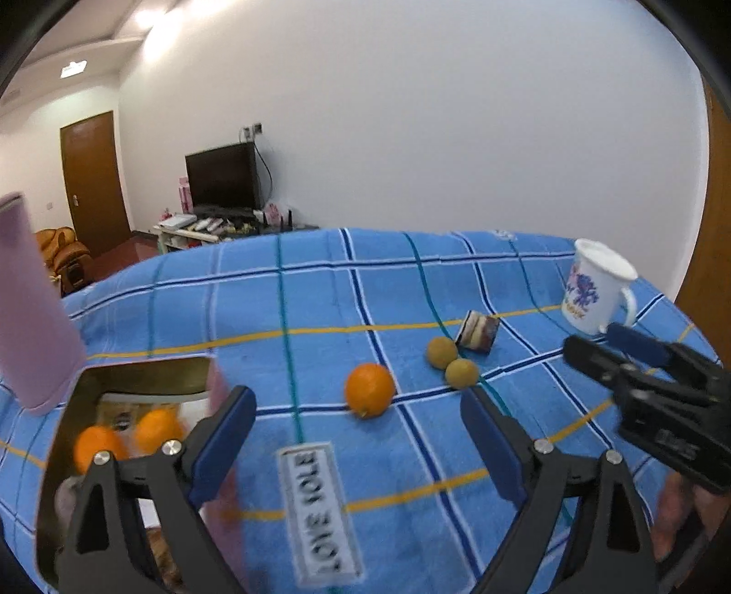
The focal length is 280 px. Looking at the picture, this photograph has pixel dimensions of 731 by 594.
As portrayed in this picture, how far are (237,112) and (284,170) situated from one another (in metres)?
0.602

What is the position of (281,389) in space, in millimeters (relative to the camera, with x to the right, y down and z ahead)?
(-61, 60, 210)

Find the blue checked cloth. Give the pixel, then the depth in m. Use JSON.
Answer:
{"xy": [320, 293], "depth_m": 0.281}

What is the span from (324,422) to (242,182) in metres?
1.678

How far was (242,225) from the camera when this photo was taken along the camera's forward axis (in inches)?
59.15

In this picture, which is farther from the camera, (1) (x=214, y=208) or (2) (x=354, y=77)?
(1) (x=214, y=208)

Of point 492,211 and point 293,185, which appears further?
point 293,185

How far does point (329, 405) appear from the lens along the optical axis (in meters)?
0.200

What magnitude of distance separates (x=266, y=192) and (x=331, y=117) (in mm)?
640

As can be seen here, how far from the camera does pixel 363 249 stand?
309 mm

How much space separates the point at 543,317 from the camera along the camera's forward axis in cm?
29.2

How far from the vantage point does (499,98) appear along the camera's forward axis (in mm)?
771

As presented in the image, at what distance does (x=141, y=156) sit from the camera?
2065 mm

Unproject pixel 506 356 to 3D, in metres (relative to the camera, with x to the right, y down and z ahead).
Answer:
(0.143, 0.042, 0.240)

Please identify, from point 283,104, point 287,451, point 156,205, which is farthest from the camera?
point 156,205

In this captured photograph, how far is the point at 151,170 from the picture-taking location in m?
2.091

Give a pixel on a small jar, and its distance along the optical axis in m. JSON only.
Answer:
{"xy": [478, 331], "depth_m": 0.232}

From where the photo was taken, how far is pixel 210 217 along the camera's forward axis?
5.629 ft

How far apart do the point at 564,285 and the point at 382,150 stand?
1100 millimetres
